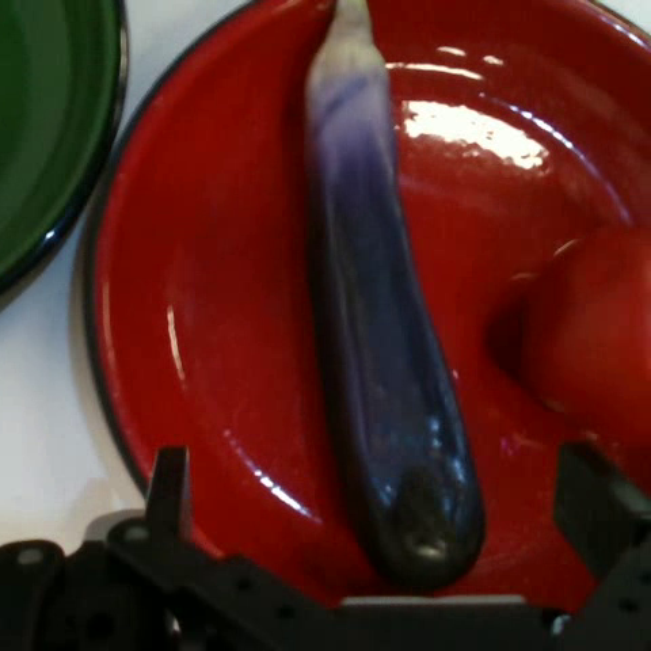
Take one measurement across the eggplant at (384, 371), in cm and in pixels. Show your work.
Real size ≈ 18.6 cm
Edges: (315, 57), (432, 588)
Apparent size = sqrt((432 - 315)^2 + (588 - 57)^2) = 544 px
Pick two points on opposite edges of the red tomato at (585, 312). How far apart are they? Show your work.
Real size ≈ 6.4 cm
Edges: (585, 238), (585, 427)
Apparent size = 427 - 238 = 189 px
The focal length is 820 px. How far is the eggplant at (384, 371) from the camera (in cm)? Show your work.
Depth = focal length * real size / apparent size = 820 * 18.6 / 544 = 28.0 cm
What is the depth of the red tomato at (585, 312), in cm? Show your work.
Depth = focal length * real size / apparent size = 820 * 6.4 / 189 = 27.8 cm
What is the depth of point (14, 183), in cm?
29.6
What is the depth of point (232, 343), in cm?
29.8
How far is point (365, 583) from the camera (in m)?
0.28
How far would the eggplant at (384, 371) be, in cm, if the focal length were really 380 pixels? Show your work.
Depth = focal length * real size / apparent size = 380 * 18.6 / 544 = 13.0 cm
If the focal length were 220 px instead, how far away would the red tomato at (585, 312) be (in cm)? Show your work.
Depth = focal length * real size / apparent size = 220 * 6.4 / 189 = 7.4 cm
